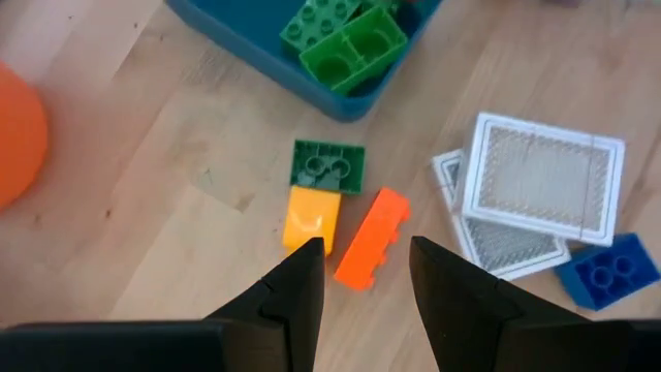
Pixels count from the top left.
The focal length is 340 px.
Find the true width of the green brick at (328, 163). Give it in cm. About 3.1 cm
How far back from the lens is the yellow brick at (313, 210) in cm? About 20.6 cm
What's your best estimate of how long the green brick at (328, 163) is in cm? About 4.7 cm
